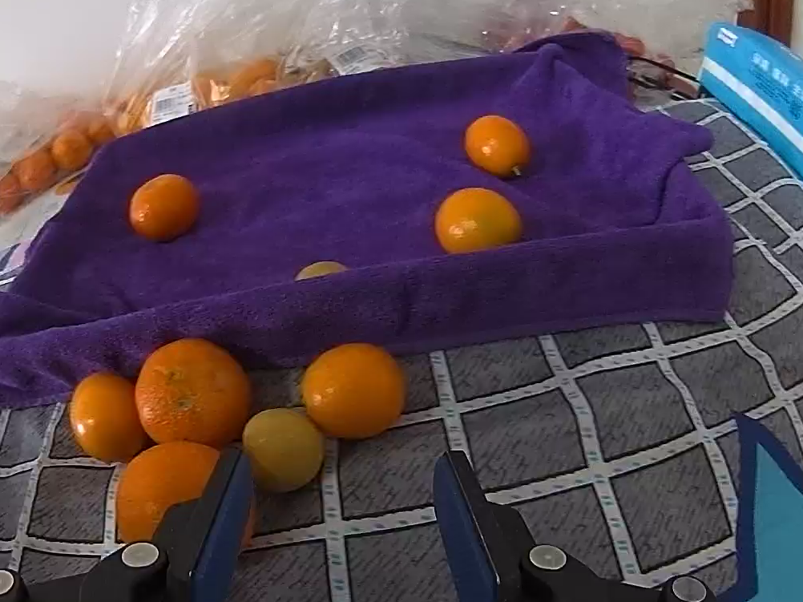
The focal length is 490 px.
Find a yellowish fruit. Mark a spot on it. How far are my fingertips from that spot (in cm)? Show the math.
Where the fingertips would meet: pixel (345, 472), depth ≈ 12.9 cm
Yellowish fruit: pixel (280, 440), depth ≈ 14.7 cm
Ahead = object depth - fingertip depth = 14.7 - 12.9 = 1.8 cm
Right of the fingertips ≈ -2.0 cm
Down from the fingertips ≈ -0.5 cm
Distance = sqrt(ahead^2 + right^2 + down^2) = sqrt(1.8^2 + (-2.0)^2 + (-0.5)^2) = 2.7 cm
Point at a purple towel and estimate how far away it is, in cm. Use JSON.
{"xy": [342, 168], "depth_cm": 27.4}
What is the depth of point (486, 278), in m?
0.16
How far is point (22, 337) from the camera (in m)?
0.18
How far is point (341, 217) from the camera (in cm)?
24.0
